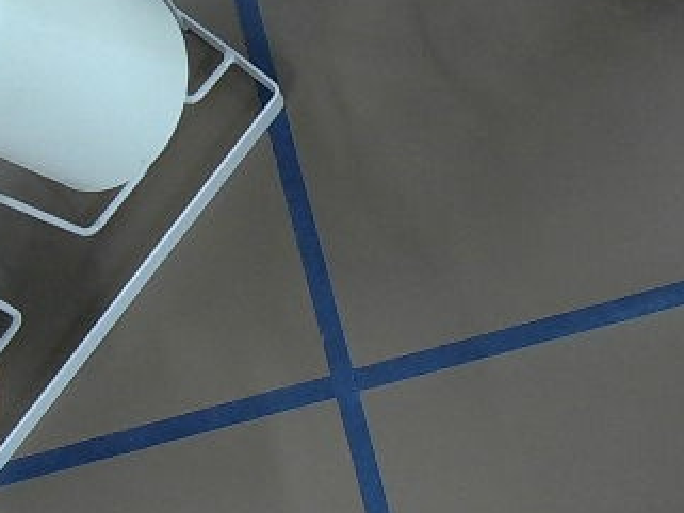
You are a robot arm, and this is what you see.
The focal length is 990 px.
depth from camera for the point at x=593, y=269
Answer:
41.7 cm.
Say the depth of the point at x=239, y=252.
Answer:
43.6 cm or so.
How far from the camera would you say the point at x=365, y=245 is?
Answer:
Estimated at 43.0 cm.
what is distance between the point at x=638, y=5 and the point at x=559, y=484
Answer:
I'd say 21.0 cm.
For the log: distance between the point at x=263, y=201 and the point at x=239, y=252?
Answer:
2.5 cm or so.
